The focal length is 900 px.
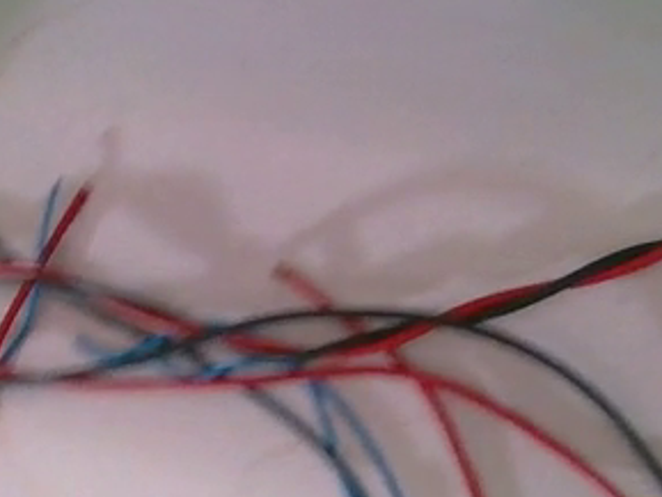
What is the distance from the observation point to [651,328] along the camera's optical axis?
24.2 centimetres

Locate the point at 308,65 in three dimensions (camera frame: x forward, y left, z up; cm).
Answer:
(27.6, 0.7, 5.6)

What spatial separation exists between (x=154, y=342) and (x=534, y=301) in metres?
0.113

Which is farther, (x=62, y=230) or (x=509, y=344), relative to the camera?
(x=62, y=230)

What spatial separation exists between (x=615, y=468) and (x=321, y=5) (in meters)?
0.157

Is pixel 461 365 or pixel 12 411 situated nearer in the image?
pixel 461 365

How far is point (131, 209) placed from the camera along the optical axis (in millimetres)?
284

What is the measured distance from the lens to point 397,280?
26.0 centimetres

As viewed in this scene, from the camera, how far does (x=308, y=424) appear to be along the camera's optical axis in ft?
0.854

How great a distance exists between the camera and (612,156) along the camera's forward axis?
0.821ft

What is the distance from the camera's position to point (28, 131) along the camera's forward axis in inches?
11.71

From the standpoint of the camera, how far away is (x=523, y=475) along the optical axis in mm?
245

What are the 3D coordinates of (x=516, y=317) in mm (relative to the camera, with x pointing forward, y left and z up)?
(251, -50, -19)

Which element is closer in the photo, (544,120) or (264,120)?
(544,120)

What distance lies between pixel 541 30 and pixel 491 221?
0.057m

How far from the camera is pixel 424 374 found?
25.3 cm

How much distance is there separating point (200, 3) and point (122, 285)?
3.71 inches

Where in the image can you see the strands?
(234, 349)
